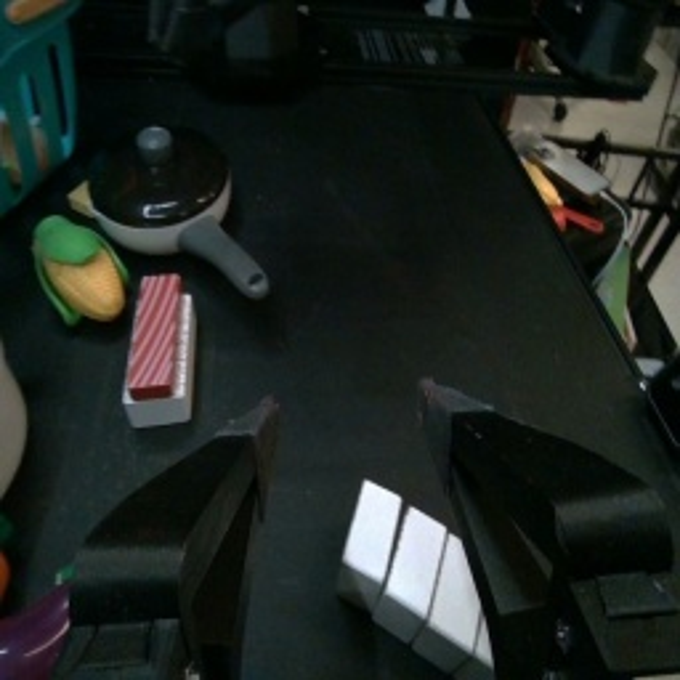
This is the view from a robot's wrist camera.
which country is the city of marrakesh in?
marrakesh is in morocco.
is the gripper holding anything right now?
no, nothing between the jaws
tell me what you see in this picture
a black table seen from behind an open black gripper, with toy kitchen items on the left, including a lidded pan and an ear of corn, and a row of white blocks near the bottom.
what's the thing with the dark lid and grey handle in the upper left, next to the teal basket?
a toy pan
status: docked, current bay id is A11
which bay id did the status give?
A11
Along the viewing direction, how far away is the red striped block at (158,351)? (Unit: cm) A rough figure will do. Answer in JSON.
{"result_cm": 25}
